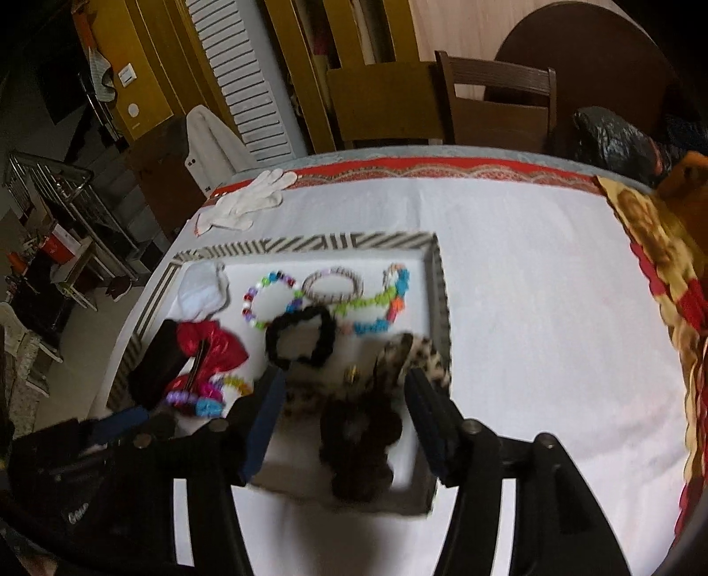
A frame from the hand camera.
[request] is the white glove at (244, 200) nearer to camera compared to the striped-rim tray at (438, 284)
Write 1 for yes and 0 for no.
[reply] 0
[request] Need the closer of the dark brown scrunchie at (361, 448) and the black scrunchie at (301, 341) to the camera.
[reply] The dark brown scrunchie.
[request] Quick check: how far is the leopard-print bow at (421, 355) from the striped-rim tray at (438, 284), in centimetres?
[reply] Around 8.7 cm, point to point.
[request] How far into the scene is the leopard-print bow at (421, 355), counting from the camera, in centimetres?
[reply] I'd say 15.3 cm.
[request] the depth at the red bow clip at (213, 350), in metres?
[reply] Close to 0.236 m.
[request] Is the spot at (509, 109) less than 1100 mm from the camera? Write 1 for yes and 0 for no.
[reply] 1
